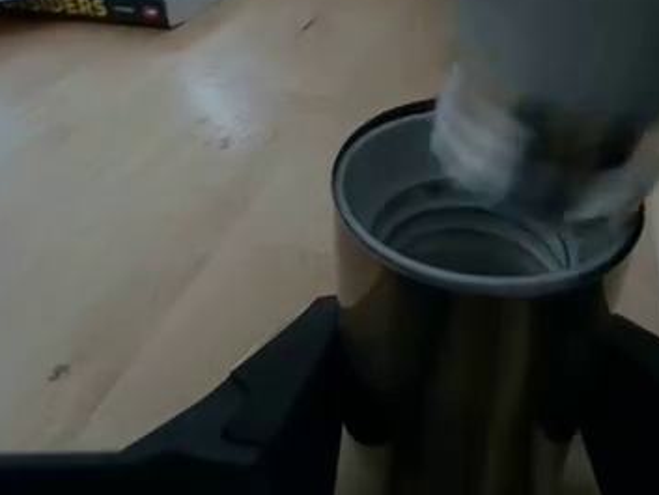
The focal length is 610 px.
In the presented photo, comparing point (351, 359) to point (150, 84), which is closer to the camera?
point (351, 359)

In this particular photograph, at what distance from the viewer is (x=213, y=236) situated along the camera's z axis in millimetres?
194

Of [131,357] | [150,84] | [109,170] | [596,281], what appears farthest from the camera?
[150,84]

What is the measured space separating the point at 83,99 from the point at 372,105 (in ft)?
0.407

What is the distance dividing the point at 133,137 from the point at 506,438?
0.202 metres

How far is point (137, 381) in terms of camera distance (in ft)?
0.505

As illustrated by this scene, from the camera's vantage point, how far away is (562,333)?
7.1 centimetres

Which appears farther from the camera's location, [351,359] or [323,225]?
[323,225]

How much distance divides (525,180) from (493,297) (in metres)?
0.014

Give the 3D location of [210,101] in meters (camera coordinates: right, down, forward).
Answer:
(-0.050, -0.062, 0.263)

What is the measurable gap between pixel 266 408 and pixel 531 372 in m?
0.032

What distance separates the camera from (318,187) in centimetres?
21.0

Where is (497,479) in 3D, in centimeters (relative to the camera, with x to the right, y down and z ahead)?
(2.5, 3.4, 8.8)

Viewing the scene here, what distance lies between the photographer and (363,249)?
0.072m

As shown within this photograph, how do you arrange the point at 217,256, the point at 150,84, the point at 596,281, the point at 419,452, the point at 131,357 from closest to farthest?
the point at 596,281
the point at 419,452
the point at 131,357
the point at 217,256
the point at 150,84

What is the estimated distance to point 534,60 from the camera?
0.050 m

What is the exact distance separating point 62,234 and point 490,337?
16.6 centimetres

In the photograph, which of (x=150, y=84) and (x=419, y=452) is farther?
(x=150, y=84)

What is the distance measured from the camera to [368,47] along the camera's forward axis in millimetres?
302

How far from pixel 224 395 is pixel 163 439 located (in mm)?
10

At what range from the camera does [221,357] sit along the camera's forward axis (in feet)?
0.515

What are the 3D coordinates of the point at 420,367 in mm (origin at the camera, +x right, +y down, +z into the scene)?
(12, 15, 76)

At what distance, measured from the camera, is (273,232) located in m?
0.194
